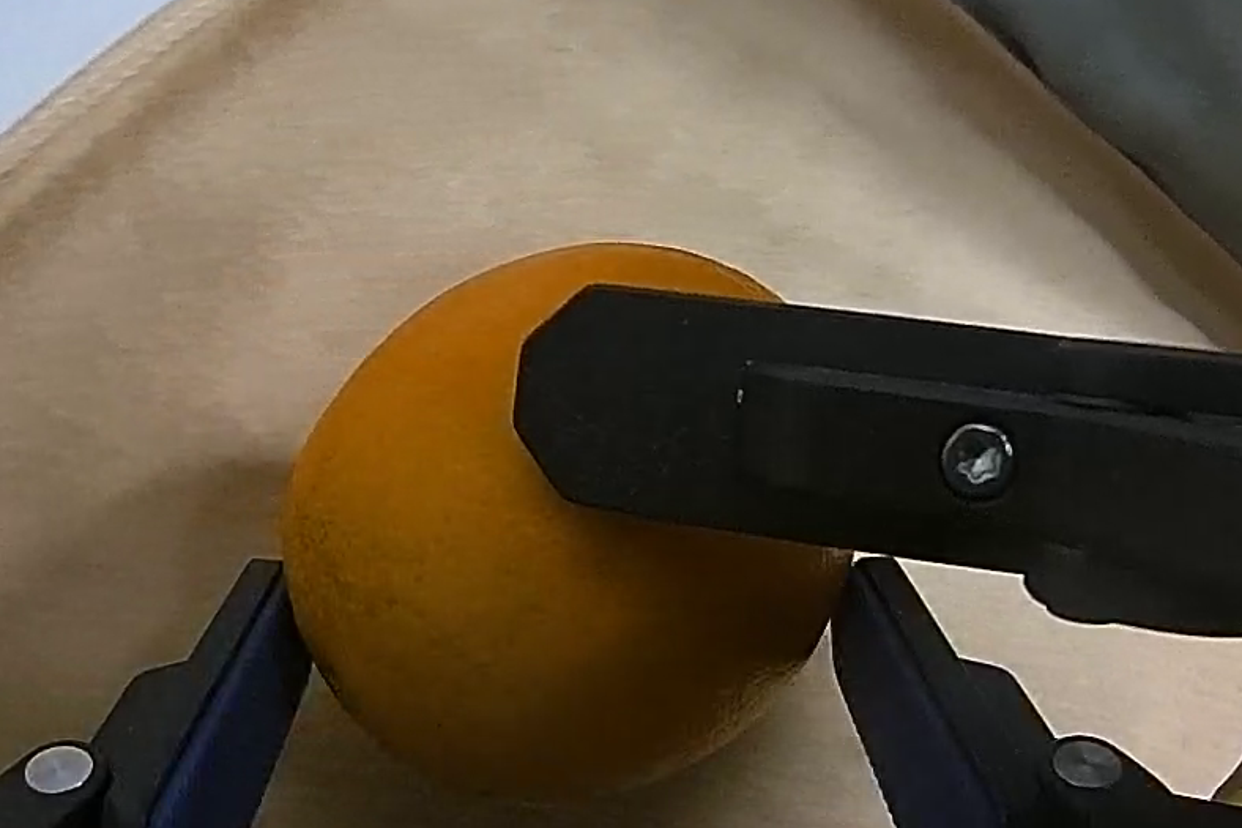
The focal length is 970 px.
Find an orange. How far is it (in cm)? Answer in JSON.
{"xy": [527, 642], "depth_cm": 8.6}
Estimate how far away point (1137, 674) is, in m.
0.207
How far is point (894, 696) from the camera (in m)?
0.092
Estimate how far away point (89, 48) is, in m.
0.156
